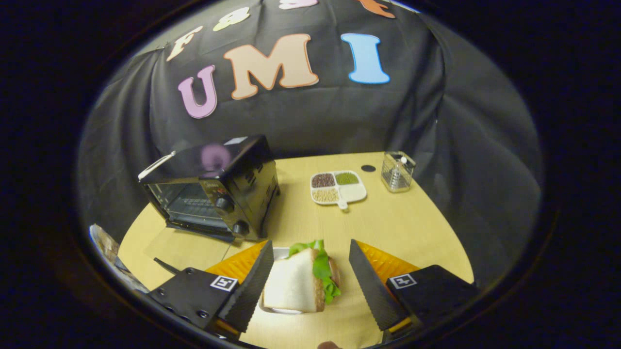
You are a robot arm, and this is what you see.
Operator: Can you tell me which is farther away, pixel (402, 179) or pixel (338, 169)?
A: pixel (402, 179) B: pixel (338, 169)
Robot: B: pixel (338, 169)
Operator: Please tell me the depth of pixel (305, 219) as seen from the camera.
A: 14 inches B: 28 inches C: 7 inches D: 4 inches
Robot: A: 14 inches
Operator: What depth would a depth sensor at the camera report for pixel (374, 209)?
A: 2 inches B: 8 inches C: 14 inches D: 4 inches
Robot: C: 14 inches
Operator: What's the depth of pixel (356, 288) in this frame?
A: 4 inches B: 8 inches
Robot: B: 8 inches
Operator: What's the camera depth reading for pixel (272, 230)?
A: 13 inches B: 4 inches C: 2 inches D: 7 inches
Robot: A: 13 inches
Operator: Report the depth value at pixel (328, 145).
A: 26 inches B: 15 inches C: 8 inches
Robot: A: 26 inches
